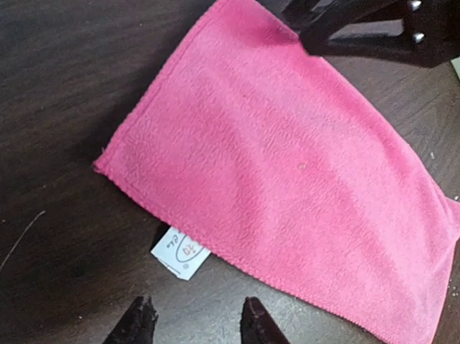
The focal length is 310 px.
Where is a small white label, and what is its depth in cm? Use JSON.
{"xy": [178, 252], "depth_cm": 15.1}
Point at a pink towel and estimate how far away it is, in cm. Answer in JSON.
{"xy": [250, 147], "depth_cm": 17.0}
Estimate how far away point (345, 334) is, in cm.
17.2
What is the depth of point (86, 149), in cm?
15.0
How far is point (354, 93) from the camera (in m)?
0.20
